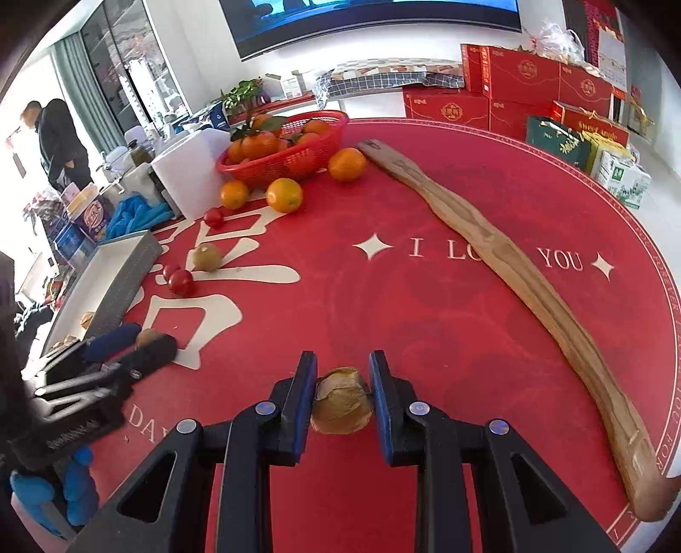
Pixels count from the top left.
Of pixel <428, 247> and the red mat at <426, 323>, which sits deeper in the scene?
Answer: pixel <428, 247>
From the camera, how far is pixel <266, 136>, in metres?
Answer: 0.24
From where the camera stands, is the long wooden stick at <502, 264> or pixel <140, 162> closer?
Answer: long wooden stick at <502, 264>
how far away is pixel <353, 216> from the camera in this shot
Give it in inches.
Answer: 8
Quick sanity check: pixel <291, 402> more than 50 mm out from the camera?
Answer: Yep
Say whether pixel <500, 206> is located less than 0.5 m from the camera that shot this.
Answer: Yep
